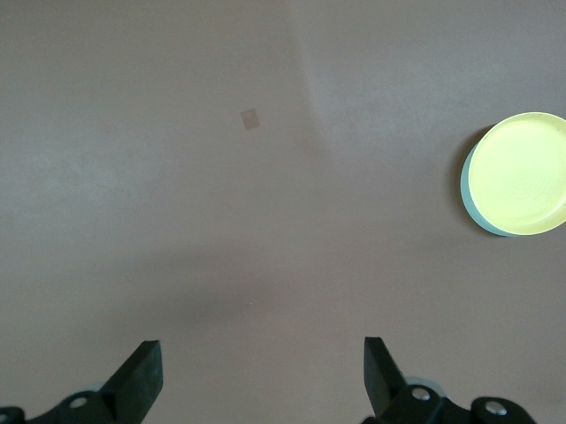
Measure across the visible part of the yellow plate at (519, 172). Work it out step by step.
True size ~ 18.5 cm
Edges: (512, 117), (512, 236)
Size in the image = 236 - 117 = 119 px
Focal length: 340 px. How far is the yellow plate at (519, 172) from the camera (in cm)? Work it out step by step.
Distance = focal length * true size / size in the image = 340 * 18.5 / 119 = 52.9 cm
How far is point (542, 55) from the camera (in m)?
0.527
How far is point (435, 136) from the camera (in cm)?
54.4
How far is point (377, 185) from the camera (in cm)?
55.5
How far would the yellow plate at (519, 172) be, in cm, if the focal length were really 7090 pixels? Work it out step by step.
Distance = focal length * true size / size in the image = 7090 * 18.5 / 119 = 1102.2 cm
